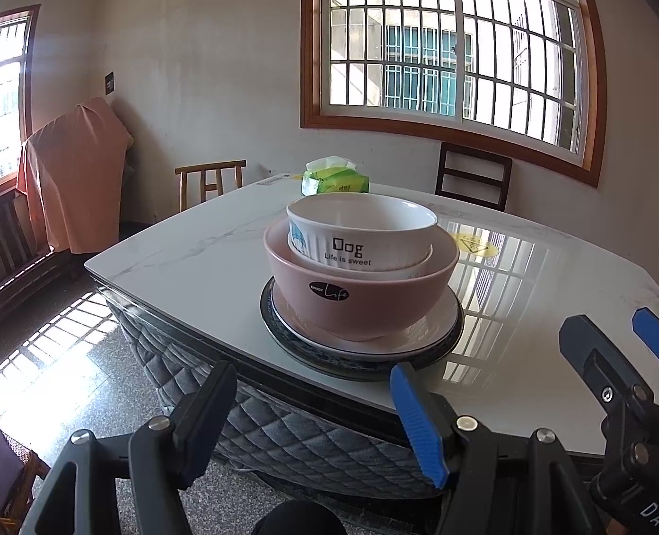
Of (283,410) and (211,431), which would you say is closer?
(211,431)

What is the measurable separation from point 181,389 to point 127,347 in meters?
0.979

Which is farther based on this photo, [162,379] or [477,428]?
[162,379]

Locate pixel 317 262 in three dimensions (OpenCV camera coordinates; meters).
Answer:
(-0.008, -0.003, 0.181)

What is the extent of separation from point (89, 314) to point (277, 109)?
1535 millimetres

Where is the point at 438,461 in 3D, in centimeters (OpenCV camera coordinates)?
(2.9, 5.0, 6.0)

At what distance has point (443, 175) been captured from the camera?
1.158 metres

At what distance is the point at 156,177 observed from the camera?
5.850 ft

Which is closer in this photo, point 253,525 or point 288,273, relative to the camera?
point 288,273

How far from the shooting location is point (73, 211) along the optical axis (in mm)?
1323

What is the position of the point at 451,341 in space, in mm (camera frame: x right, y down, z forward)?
(95, 56, 207)

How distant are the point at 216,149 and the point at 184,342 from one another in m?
1.569

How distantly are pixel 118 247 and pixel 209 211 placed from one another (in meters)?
0.210

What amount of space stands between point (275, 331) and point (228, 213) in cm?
40.6

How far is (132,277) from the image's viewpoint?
0.335m

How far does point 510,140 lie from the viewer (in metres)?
1.087

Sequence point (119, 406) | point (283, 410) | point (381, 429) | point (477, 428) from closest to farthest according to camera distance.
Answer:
1. point (477, 428)
2. point (381, 429)
3. point (283, 410)
4. point (119, 406)

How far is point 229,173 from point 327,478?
1.516 meters

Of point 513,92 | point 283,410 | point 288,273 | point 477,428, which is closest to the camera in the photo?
point 477,428

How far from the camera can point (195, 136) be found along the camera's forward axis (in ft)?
5.027

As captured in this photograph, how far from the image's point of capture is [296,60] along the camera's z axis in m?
1.157

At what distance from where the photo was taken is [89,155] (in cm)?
134.9

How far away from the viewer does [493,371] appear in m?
0.220
